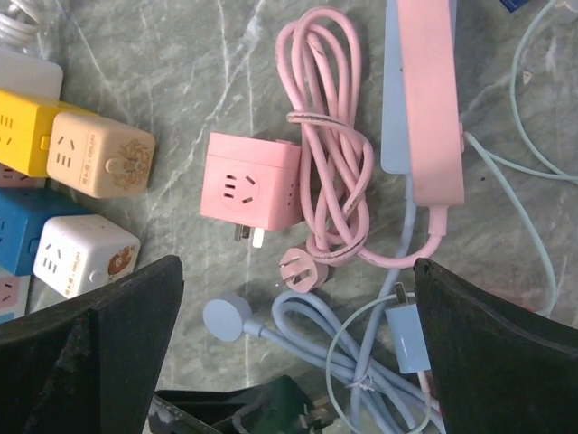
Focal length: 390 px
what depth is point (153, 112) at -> 35.5 centimetres.
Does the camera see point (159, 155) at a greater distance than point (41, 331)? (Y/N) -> Y.
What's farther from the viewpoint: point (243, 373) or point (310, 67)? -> Point (243, 373).
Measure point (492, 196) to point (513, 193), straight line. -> 1.3 centimetres.
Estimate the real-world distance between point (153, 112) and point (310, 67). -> 15.4 centimetres.
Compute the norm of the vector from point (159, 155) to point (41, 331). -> 29.7 centimetres.
